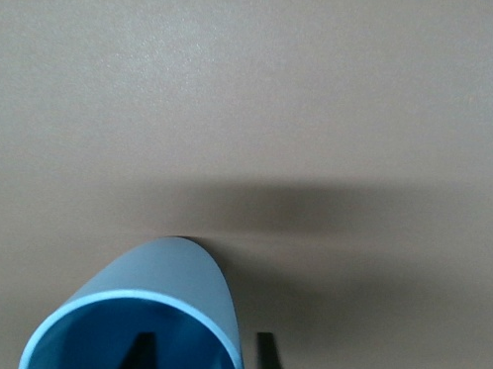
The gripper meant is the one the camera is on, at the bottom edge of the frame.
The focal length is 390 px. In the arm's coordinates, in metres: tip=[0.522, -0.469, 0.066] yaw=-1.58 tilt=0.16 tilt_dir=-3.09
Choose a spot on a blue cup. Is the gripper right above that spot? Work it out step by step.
Blue cup: at (164, 288)
Where the gripper would land: (210, 281)
Gap right in the picture ~ -0.012 m
Gap up in the picture ~ 0.040 m
Picture right, in the arm's axes = (cos(yaw), sin(yaw)) = (cos(-1.58), sin(-1.58)) = (-0.009, -1.000)
Picture up, in the arm's axes = (-sin(yaw), cos(yaw)) = (1.000, -0.009)
Move = gap right * picture right + gap up * picture up = -0.012 * (-0.009, -1.000) + 0.040 * (1.000, -0.009) = (0.040, 0.012) m
New position = tip + move = (0.522, -0.469) + (0.040, 0.012) = (0.562, -0.457) m
Length of the move = sqrt(0.040**2 + 0.012**2) = 0.042 m
Lined up (within 0.02 m)? 0.042 >= 0.02, so no
